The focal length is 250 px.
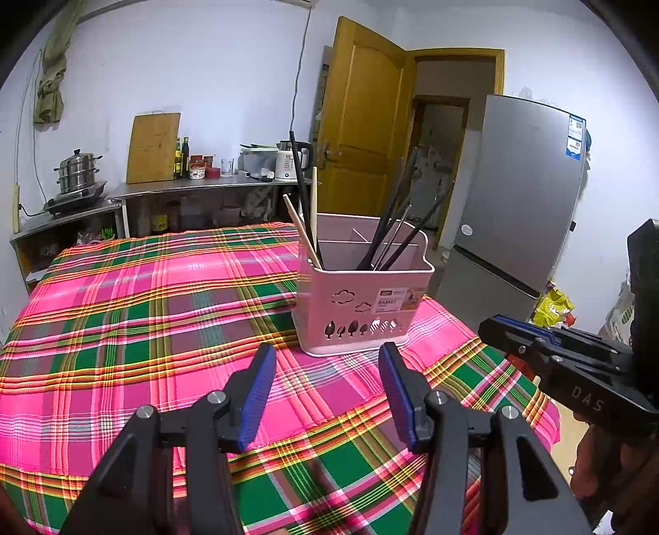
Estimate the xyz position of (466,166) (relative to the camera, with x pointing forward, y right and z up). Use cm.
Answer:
(232.5, 158.9, 131.1)

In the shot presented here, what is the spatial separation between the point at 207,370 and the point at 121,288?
0.24 meters

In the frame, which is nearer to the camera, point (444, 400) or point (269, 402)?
point (444, 400)

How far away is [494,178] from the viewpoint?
0.83m

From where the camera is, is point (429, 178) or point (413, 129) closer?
point (413, 129)

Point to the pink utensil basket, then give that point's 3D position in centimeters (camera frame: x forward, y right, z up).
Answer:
(363, 296), at (26.1, 3.9, -1.4)

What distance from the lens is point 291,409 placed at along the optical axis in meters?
0.21

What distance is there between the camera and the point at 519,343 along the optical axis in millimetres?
119

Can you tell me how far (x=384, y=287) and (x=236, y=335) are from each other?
182 millimetres

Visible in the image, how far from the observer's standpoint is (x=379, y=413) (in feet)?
0.73

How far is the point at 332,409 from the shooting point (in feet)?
0.72

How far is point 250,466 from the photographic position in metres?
0.16

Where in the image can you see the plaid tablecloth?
(144, 312)

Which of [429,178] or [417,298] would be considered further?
[429,178]

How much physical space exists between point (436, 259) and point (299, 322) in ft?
8.76

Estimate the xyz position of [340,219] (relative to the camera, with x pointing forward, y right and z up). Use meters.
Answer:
(0.310, 0.018, 0.079)

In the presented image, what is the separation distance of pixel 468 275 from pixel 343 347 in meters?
0.98

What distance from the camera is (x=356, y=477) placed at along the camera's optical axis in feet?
0.53

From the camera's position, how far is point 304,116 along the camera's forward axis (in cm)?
158.1
